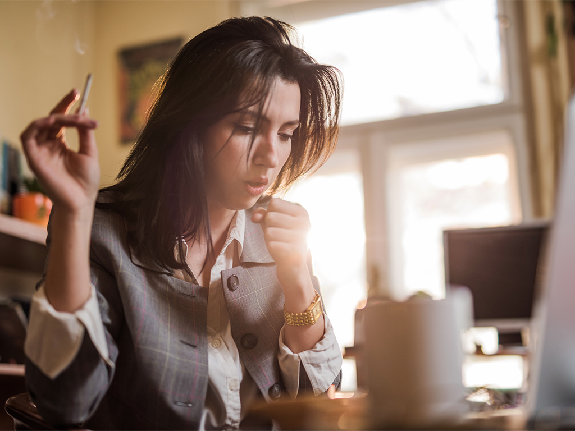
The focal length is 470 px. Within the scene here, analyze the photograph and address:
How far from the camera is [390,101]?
2.73 meters

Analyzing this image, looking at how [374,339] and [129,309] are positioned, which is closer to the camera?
[374,339]

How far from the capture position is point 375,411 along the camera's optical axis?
0.46 m

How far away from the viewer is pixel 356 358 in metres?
1.82

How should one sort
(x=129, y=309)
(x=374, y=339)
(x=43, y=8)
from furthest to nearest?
(x=43, y=8) > (x=129, y=309) > (x=374, y=339)

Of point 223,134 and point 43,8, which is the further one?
point 43,8

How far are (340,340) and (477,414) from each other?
1.99m

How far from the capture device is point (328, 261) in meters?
2.44

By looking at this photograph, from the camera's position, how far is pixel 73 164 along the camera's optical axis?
0.55 metres

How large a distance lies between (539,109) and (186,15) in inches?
76.5

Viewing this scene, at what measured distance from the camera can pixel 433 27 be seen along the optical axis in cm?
267

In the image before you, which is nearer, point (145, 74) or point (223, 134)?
point (223, 134)

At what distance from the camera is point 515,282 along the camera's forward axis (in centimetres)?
138

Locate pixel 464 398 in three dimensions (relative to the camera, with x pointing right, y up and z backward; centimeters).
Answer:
(19, -19, -49)

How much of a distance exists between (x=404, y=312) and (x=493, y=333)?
2.16 metres

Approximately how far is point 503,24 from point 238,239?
232 cm

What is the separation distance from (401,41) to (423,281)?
4.53ft

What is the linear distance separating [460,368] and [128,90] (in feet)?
8.88

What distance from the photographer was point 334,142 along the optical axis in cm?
107

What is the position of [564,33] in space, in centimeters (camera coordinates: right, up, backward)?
(120, 79, -202)

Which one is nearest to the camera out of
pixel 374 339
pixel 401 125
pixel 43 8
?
pixel 374 339

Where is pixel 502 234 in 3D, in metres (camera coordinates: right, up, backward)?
(0.65, -0.06, -1.42)

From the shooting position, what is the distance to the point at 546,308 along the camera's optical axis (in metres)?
0.44
